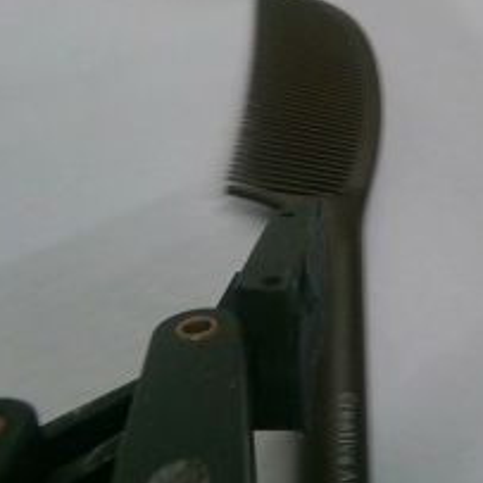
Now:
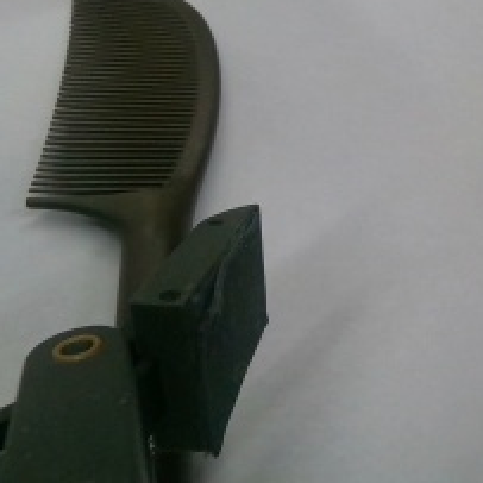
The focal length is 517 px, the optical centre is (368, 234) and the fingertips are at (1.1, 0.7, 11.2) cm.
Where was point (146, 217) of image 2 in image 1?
[326, 222]
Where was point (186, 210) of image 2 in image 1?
[359, 221]
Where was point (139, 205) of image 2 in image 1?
[319, 209]
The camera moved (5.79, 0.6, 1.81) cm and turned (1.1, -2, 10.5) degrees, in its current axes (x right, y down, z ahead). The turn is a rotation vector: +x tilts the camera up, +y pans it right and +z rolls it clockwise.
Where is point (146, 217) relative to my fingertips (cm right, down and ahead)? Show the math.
Same point in image 1: (326, 222)
Lens distortion: small
Without the rotation = (326, 222) rotated by (-1.1, 2, -10.5) degrees = (343, 238)
Shift in x = 343 − 146 = 197 px
Pixels from centre = 343 − 368 = -25 px
Depth = (focal length × move right − pixels from centre × move ahead) ÷ shift = (517 × 5.79 − (-25) × 1.81) ÷ 197 = (2993.43 − (-45.25)) ÷ 197 = 3038.68 ÷ 197 = 15.4 cm
Right of the camera = (x − centre x) × depth ÷ focal length = (146 − 368) × 15.4 ÷ 517 = -6.6 cm
Down from the camera = (y − centre y) × depth ÷ focal length = (217 − 234) × 15.4 ÷ 517 = -0.5 cm
Offset = (right, down, depth) − fingertips = (-6.6, -0.5, 15.4) − (1.1, 0.7, 11.2) = (-7.7, -1.2, 4.2) cm
If I closed now, would that point be between the fingertips? no
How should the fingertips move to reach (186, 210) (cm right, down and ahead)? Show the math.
Same point in image 1: (359, 221)
Lens distortion: small
Without the rotation = (359, 221) rotated by (-1.1, 2, -10.5) degrees = (376, 231)
Shift in x = 376 − 186 = 190 px
Pixels from centre = 376 − 368 = 8 px
Depth = (focal length × move right − pixels from centre × move ahead) ÷ shift = (517 × 5.79 − 8 × 1.81) ÷ 190 = (2993.43 − 14.48) ÷ 190 = 2978.95 ÷ 190 = 15.7 cm
Right of the camera = (x − centre x) × depth ÷ focal length = (186 − 368) × 15.7 ÷ 517 = -5.5 cm
Down from the camera = (y − centre y) × depth ÷ focal length = (210 − 234) × 15.7 ÷ 517 = -0.7 cm
Offset = (right, down, depth) − fingertips = (-5.5, -0.7, 15.7) − (1.1, 0.7, 11.2) = (-6.6, -1.4, 4.5) cm
If I closed now, would that point be between the fingertips? no
